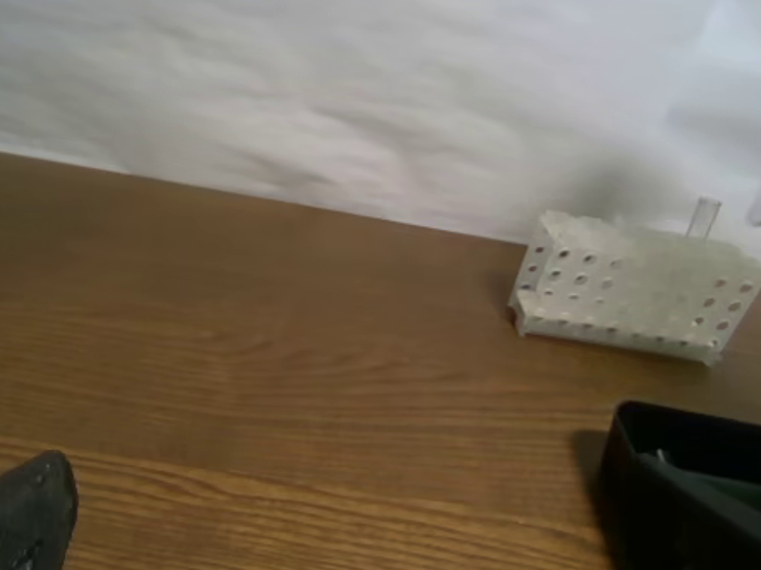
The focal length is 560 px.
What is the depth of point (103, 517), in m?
0.273
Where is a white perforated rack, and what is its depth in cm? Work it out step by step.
Pixel: (638, 289)
Opposite edges: (521, 270), (746, 310)
Apparent size = √((746 − 521)² + (310 − 270)²) = 229 px
Real size ≈ 18.6 cm
Distance from the camera = focal length × real size ÷ apparent size = 560 × 18.6 ÷ 229 = 45.5 cm
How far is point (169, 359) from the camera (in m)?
0.381
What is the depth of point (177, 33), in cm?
55.9
